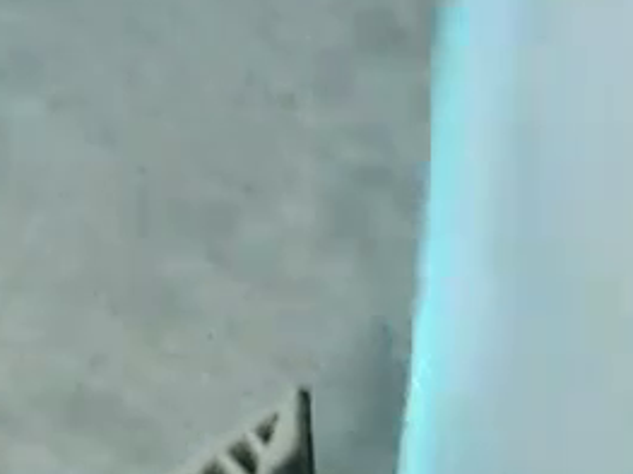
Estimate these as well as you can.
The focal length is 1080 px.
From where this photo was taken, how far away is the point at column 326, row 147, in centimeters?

I'd estimate 30.0 cm.

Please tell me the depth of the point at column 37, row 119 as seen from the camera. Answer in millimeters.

Depth: 317 mm.

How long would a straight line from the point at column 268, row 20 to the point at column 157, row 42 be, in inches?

My estimate is 1.3 in.

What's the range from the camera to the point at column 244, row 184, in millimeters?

The point at column 244, row 184 sits about 295 mm away.

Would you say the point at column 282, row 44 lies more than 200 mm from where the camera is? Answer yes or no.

yes

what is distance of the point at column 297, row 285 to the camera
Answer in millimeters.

The depth is 274 mm.

